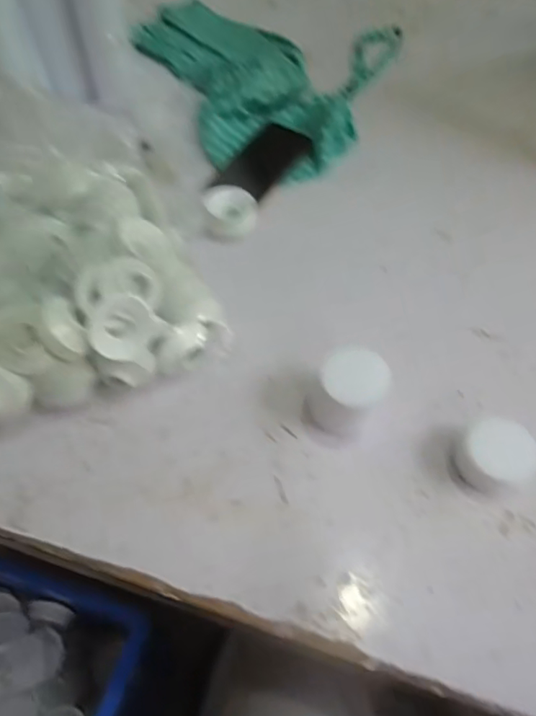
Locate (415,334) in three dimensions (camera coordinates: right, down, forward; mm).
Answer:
(160, -25, 576)

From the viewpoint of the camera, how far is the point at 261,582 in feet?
1.421

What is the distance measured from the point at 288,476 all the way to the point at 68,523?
7.53 inches

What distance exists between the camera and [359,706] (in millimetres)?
525

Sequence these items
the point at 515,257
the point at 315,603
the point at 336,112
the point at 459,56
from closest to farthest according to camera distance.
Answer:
the point at 315,603, the point at 515,257, the point at 336,112, the point at 459,56

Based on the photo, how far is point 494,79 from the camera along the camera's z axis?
2.892ft

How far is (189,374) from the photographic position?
0.533 meters

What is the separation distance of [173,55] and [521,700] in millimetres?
927

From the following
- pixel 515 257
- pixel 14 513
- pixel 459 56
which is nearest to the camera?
pixel 14 513

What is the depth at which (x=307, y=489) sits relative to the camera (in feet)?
1.553

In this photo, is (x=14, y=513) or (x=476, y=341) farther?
(x=476, y=341)

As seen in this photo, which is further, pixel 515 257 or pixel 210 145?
pixel 210 145

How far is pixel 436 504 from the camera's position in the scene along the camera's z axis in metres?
0.468

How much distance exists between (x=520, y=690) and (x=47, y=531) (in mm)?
388

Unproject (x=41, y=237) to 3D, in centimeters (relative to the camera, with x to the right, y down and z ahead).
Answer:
(-21.8, -11.6, 52.1)

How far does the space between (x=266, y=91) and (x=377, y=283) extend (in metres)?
0.337

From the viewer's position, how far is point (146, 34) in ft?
2.881

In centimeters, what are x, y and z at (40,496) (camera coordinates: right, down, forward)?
(-19.7, 12.0, 47.0)

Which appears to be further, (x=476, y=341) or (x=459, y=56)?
(x=459, y=56)

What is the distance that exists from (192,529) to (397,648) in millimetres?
186

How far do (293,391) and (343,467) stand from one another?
0.089 metres

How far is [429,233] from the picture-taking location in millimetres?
640

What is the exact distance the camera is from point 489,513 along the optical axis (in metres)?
0.462
